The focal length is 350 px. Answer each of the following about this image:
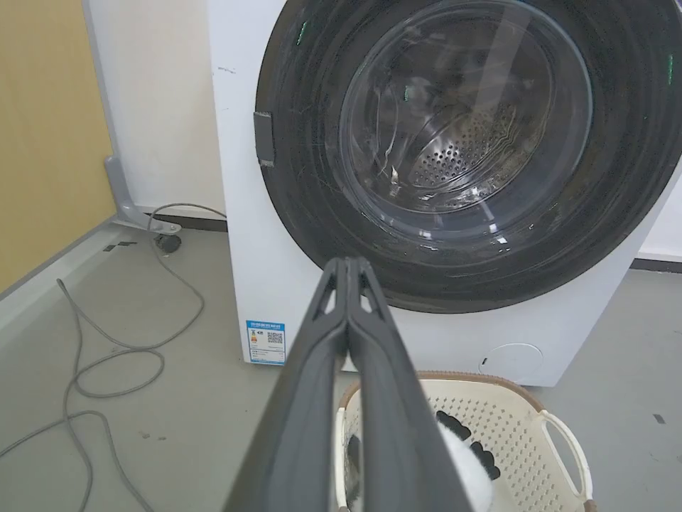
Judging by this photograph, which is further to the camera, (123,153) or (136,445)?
(123,153)

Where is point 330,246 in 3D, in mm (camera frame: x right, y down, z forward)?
(-15, -13, 487)

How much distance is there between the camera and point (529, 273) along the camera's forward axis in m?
0.481

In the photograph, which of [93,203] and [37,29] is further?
[93,203]

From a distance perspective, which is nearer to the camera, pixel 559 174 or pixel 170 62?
pixel 559 174

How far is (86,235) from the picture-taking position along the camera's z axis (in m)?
0.948

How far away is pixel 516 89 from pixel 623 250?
29.0 centimetres

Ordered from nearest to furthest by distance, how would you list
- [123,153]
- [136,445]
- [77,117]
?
[136,445] → [77,117] → [123,153]

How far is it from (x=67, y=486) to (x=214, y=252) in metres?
0.648

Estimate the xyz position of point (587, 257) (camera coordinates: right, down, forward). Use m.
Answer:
(0.334, 0.002, 0.452)

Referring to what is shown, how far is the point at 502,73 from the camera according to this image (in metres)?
0.407

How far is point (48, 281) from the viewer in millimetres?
864

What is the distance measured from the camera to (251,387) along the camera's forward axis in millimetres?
674

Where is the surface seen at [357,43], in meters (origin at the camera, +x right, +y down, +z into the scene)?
(0.018, -0.231, 0.368)

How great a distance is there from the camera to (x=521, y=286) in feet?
1.601

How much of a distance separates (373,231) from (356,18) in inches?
10.37

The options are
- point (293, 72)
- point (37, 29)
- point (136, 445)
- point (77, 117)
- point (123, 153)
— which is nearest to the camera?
point (293, 72)

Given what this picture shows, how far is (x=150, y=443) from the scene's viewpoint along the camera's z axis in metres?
0.579

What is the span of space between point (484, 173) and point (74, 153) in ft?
3.157

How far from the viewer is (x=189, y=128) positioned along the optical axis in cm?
97.9

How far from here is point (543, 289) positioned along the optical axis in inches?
19.10

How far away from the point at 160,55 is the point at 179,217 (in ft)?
1.551
